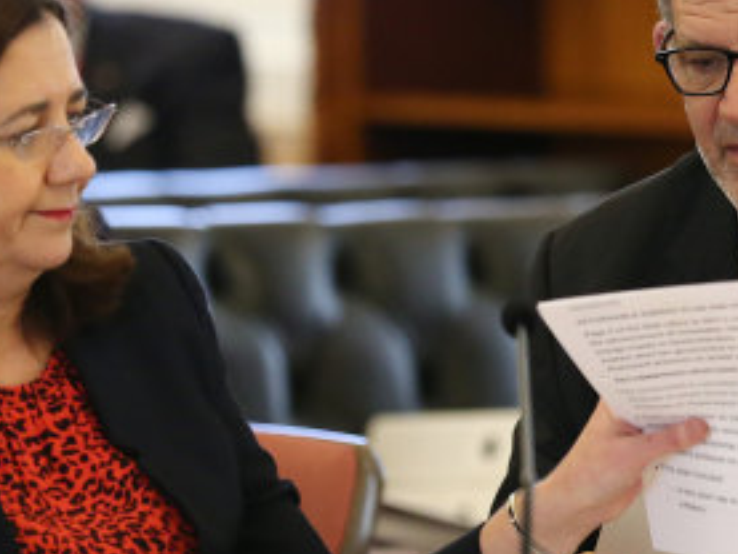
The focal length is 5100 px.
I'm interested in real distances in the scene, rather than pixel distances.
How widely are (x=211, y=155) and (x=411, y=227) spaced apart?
314 centimetres

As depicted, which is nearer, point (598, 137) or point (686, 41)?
point (686, 41)

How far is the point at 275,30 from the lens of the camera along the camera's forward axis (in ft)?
50.8

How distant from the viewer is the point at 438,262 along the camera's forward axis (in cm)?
876

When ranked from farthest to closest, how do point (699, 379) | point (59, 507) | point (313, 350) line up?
1. point (313, 350)
2. point (59, 507)
3. point (699, 379)

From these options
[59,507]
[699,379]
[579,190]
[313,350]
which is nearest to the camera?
[699,379]

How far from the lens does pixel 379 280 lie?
8.67 meters

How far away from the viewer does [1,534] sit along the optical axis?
4.83 metres

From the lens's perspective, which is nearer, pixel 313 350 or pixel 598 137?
pixel 313 350

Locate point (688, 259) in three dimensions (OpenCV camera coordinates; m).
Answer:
(0.34, -0.02, 5.45)

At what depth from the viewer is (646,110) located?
1181 cm

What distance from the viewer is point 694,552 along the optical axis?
432 cm

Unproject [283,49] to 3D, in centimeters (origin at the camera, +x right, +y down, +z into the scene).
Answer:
(-26, -69, 1543)

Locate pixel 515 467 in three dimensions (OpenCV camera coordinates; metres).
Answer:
(0.15, 0.19, 5.14)

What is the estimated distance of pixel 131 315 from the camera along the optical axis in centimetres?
534

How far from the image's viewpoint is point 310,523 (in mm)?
5455

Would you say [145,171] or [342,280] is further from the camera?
[145,171]

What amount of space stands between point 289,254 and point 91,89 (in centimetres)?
304

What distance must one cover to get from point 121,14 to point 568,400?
22.6ft

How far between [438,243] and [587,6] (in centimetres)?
401

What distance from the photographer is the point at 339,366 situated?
8.46 metres

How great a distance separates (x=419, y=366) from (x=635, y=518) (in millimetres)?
3898

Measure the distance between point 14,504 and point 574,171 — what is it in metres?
6.32
